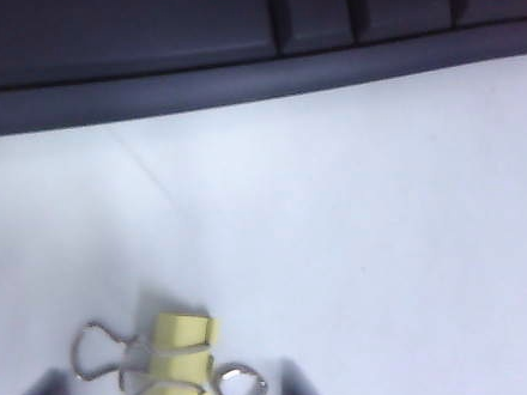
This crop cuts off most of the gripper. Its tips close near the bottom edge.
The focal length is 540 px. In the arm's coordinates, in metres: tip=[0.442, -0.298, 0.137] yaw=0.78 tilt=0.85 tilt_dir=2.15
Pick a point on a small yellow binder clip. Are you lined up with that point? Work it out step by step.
Small yellow binder clip: at (179, 366)
Spot straight below the gripper: (149, 367)
Error right in the image ≈ 0.008 m
Error up in the image ≈ 0.001 m
Image right, in the arm's axes = (cos(yaw), sin(yaw)) = (cos(0.78), sin(0.78)) = (0.711, 0.703)
Image up, in the arm's axes = (-sin(yaw), cos(yaw)) = (-0.703, 0.711)
Move = error right × image right + error up × image up = 0.008 × (0.711, 0.703) + 0.001 × (-0.703, 0.711) = (0.005, 0.006) m
Goal = tip + move = (0.442, -0.298) + (0.005, 0.006) = (0.447, -0.292) m
Distance to move = √(0.005² + 0.006²) = 0.008 m
Lined up (within 0.02 m)? 0.008 < 0.02, so yes
